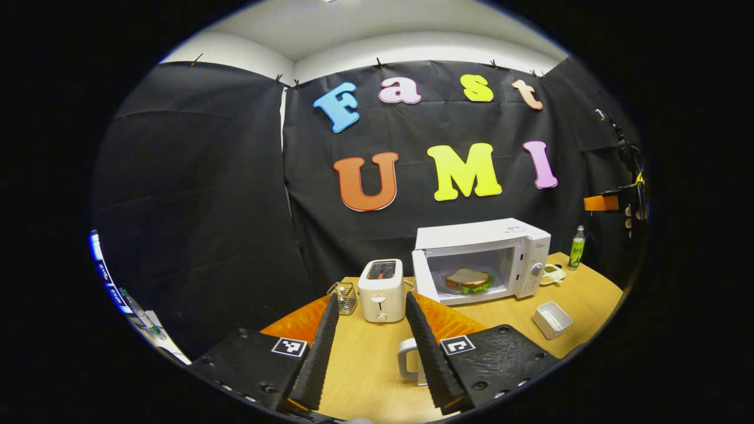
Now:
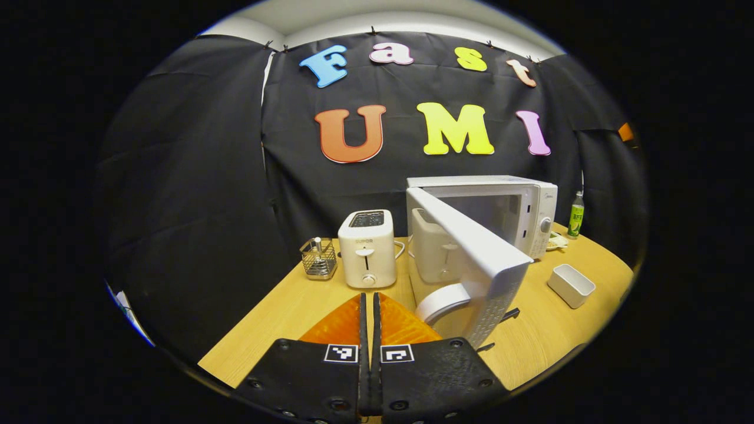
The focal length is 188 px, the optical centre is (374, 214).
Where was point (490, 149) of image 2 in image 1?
[498, 189]
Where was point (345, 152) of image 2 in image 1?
[363, 201]
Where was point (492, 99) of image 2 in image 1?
[499, 132]
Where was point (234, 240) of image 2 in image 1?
[265, 276]
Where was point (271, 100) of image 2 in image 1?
[290, 145]
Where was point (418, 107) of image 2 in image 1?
[428, 152]
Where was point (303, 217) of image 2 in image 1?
[327, 258]
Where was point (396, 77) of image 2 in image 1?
[406, 118]
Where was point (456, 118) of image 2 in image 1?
[464, 160]
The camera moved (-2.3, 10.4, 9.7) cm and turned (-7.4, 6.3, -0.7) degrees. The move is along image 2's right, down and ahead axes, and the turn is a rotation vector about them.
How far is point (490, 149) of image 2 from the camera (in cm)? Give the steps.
Match in image 1: (498, 189)
Lens distortion: too large to triangulate
Estimated depth ≈ 71.2 cm
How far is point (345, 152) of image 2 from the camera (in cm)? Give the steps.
Match in image 1: (363, 201)
Lens distortion: too large to triangulate
Estimated depth ≈ 72.4 cm
